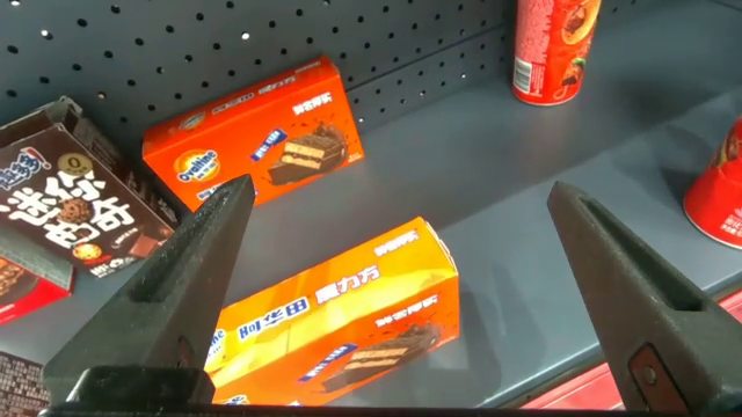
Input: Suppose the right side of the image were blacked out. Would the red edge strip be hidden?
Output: yes
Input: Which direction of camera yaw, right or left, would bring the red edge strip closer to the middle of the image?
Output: right
